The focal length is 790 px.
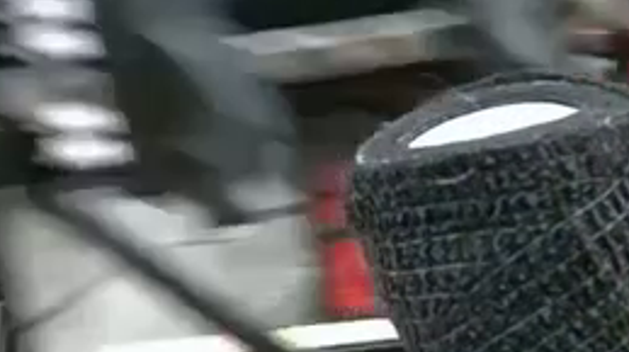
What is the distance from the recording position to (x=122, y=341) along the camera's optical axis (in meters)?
0.73

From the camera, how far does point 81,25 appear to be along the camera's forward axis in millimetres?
199

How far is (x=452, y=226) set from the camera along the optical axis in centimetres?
7.7

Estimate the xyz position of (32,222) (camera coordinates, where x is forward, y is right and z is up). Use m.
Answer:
(0.631, -0.206, -0.037)

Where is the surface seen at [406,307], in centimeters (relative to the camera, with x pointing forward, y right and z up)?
(8.2, 1.0, -1.4)

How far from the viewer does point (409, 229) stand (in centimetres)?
8.0

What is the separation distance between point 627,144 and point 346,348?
597 millimetres

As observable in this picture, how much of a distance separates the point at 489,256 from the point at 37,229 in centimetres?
60.2

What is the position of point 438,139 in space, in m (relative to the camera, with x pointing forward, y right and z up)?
(0.084, 0.013, 0.004)

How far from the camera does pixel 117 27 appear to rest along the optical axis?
192mm

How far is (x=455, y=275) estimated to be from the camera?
77mm

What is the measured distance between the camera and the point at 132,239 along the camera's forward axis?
0.62 meters

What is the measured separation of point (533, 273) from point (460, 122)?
21 mm

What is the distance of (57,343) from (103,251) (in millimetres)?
95

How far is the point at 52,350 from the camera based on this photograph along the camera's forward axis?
2.143ft

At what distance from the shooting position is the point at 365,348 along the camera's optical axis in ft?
2.13
